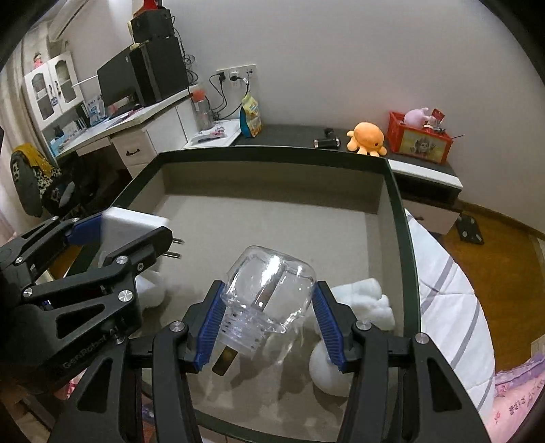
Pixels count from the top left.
camera-to-point <246, 345> distance ... 92 millimetres
distance from camera to point <197, 137> ... 1041 millimetres
sensor-to-point <404, 316> distance ... 96 millimetres
distant one of point <279, 259>, point <244, 105> ... Point <244, 105>
point <258, 53> vs point <105, 308> nearer camera ... Point <105, 308>
Euclidean distance point <197, 137> to point <105, 308> ... 1179 millimetres
